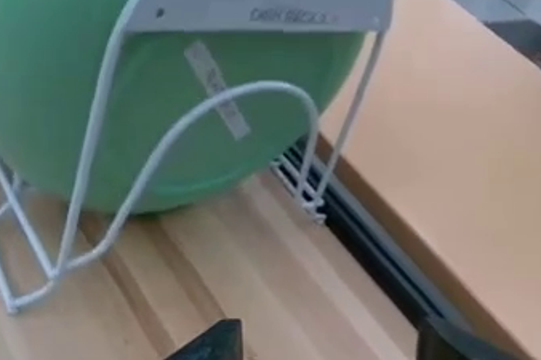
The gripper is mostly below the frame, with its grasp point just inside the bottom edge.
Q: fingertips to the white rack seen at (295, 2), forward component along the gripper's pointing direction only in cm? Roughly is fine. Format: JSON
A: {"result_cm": 18}
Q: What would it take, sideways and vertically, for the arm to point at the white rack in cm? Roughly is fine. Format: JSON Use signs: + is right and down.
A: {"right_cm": 0, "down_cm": -8}
